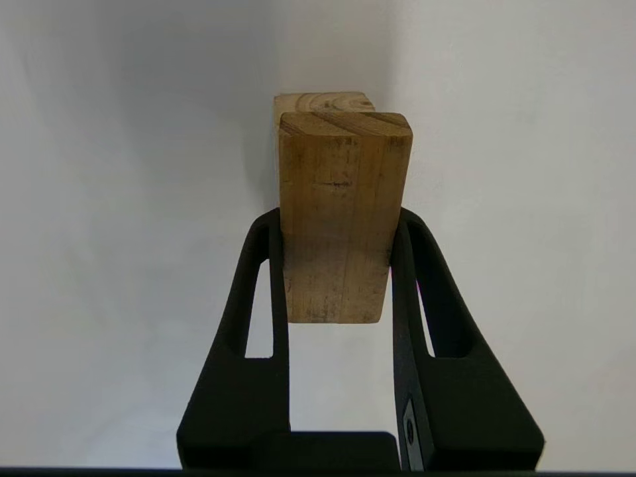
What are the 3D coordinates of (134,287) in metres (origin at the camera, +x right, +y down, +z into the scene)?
(-0.096, 0.026, 0.217)

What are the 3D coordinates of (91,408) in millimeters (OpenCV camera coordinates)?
(-142, 106, 257)

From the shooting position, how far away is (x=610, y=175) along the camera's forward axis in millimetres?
217

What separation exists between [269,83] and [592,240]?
19.0cm

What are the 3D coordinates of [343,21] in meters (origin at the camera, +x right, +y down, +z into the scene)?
(0.009, -0.083, 0.164)

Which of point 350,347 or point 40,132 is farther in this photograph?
point 350,347

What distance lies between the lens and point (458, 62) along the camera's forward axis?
177 millimetres

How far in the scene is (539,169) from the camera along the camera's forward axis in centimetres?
21.0

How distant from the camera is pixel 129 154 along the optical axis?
0.181 m

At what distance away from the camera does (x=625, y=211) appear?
23.1 cm

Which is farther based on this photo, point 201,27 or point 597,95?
point 597,95

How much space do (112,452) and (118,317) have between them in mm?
121

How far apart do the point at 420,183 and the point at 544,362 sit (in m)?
0.171

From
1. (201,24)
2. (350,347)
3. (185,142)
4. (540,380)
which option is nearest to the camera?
(201,24)

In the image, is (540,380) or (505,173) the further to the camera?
(540,380)

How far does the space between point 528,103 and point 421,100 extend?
0.048 m

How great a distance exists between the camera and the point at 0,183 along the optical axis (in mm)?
179

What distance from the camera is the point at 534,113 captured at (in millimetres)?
194

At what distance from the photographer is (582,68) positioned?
187 mm

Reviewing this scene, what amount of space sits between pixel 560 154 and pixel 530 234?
0.044m

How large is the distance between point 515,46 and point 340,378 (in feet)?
0.635

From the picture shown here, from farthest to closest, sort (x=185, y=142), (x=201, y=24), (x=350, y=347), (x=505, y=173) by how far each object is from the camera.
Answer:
1. (x=350, y=347)
2. (x=505, y=173)
3. (x=185, y=142)
4. (x=201, y=24)

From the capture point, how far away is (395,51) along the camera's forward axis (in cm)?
17.2
